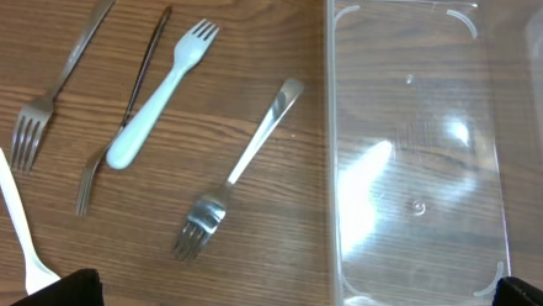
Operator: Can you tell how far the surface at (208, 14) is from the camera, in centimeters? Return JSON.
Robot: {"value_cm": 38.5}
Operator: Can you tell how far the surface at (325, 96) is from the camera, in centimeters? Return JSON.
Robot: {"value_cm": 36.8}
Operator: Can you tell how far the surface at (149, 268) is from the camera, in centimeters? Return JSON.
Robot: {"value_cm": 33.4}
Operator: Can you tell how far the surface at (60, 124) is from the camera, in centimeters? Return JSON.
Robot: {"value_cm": 35.9}
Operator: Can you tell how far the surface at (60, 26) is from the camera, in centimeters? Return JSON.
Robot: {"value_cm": 38.0}
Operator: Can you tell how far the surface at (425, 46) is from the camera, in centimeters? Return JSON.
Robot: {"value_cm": 38.1}
